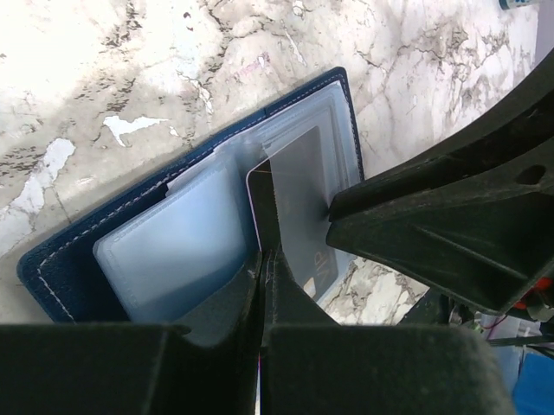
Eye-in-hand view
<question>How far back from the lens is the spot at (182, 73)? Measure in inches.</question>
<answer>5.1 in.</answer>
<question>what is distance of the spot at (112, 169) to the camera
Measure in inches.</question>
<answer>4.6 in.</answer>
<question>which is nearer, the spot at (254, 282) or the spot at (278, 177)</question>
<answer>The spot at (254, 282).</answer>
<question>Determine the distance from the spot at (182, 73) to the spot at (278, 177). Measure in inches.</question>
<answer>2.0 in.</answer>
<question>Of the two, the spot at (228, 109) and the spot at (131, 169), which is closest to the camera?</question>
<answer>The spot at (131, 169).</answer>
